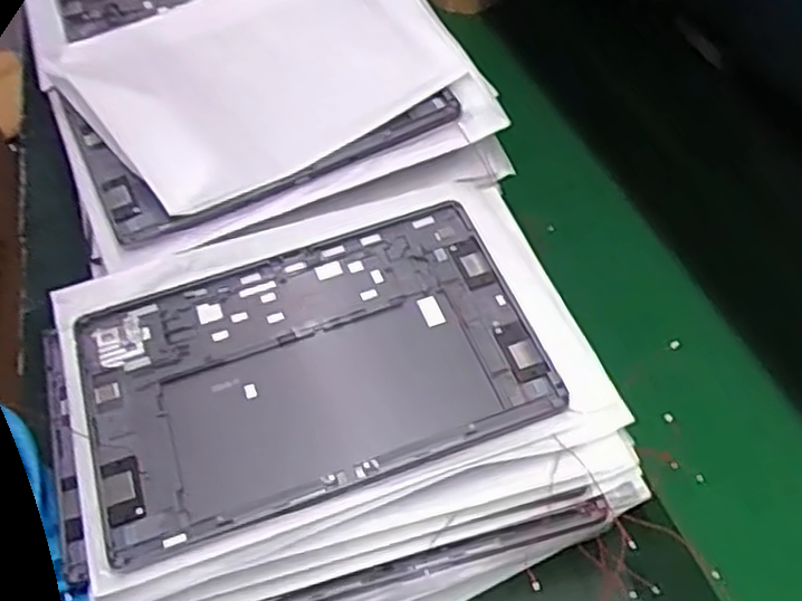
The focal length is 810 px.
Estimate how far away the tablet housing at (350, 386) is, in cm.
46.6
